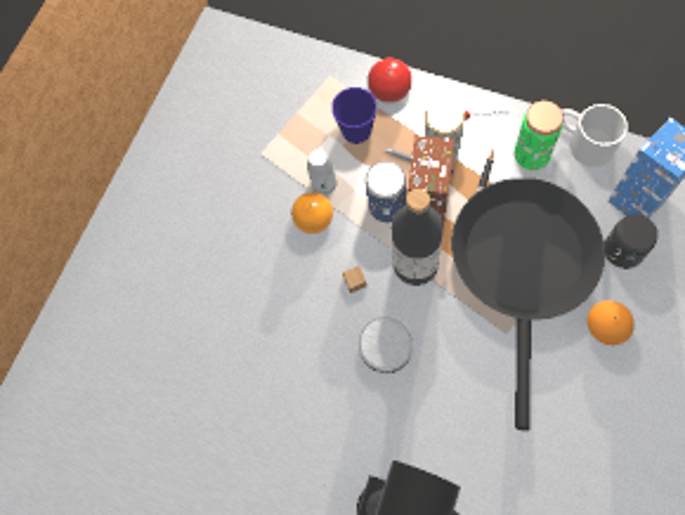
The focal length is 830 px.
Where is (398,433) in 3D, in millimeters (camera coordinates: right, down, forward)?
(83, 269, 1351)

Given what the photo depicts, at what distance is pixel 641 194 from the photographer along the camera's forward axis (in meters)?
1.339

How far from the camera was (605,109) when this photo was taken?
1.408 m

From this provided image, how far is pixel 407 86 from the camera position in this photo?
4.828 feet

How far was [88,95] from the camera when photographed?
1321mm

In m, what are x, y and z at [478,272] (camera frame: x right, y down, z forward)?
(0.223, 0.022, 1.412)

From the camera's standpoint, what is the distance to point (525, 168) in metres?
1.468

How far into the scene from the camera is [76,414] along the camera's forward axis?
4.558 feet

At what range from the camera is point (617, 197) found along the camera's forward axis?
1403 mm

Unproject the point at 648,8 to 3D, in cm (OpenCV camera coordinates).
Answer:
(94.2, -77.1, 256.1)

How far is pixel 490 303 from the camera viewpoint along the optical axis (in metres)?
1.363

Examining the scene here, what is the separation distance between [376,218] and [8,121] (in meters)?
0.628

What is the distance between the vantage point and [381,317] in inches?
54.09
